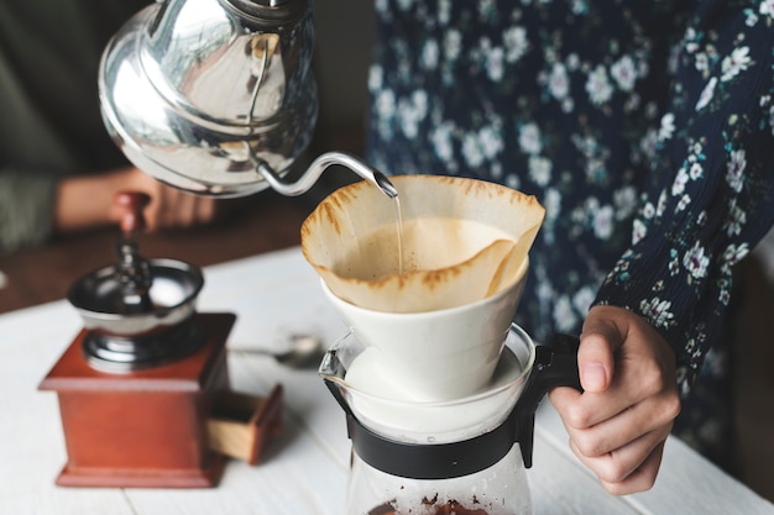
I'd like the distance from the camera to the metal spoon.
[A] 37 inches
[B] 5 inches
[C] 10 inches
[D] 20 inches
[A] 37 inches
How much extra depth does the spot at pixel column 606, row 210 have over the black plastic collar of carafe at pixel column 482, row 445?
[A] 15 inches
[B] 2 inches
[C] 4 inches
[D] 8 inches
[A] 15 inches
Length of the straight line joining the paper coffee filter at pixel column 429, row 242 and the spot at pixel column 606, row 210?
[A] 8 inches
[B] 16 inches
[B] 16 inches
